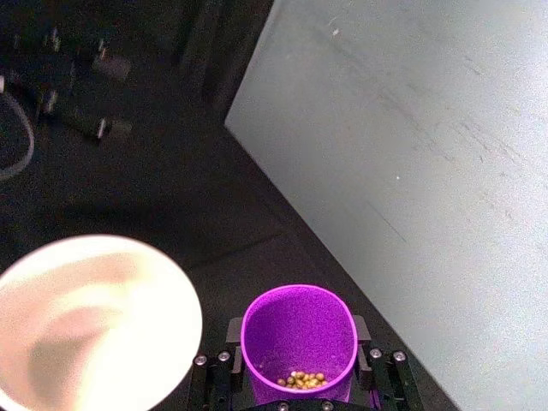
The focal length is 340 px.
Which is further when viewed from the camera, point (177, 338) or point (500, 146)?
point (500, 146)

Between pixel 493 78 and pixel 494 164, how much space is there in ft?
0.48

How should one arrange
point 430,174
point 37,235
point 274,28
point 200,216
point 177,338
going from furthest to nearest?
point 274,28 → point 430,174 → point 200,216 → point 37,235 → point 177,338

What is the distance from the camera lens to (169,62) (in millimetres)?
667

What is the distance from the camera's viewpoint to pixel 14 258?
1.001 feet

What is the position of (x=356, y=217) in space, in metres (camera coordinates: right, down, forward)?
(0.196, 0.028, 0.796)

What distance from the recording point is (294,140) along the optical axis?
87.3 centimetres

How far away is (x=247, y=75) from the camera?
0.94 metres

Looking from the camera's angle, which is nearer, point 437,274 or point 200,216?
point 200,216

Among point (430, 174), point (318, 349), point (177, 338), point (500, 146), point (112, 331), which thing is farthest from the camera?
point (430, 174)

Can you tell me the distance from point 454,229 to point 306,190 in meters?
0.36

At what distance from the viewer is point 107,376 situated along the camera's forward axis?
0.858ft

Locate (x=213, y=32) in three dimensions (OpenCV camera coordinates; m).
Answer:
(-0.146, -0.423, 0.818)

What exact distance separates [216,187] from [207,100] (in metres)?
0.53

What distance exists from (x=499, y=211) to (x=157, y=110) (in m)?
0.61

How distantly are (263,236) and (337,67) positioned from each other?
484 millimetres

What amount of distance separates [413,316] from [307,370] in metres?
0.67

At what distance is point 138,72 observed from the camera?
0.58 m

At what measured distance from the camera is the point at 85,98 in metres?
0.48

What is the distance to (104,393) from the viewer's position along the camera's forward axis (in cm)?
25.3

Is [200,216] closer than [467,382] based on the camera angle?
Yes

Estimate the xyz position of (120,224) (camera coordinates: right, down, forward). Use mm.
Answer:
(-170, 21, 373)

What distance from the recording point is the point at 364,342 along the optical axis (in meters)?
0.14
